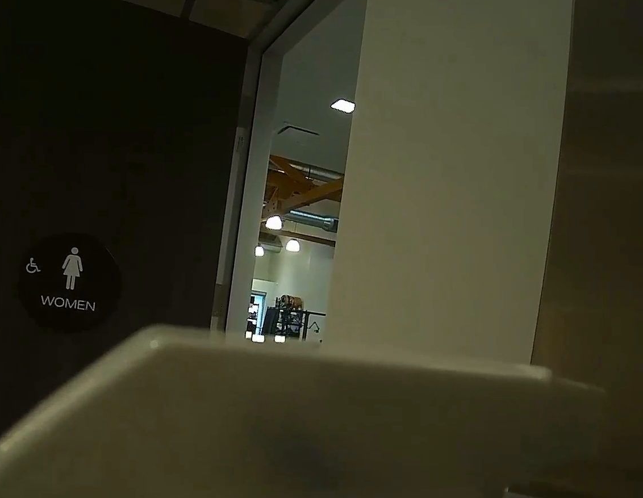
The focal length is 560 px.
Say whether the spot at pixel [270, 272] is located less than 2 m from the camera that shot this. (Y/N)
N.
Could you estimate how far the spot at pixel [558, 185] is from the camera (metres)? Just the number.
0.233
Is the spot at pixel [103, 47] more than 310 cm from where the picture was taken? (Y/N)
N.
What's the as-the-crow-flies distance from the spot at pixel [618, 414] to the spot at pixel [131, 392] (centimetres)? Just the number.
18.3
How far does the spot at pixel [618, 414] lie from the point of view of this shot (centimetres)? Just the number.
18.6
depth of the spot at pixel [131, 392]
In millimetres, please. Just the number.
62
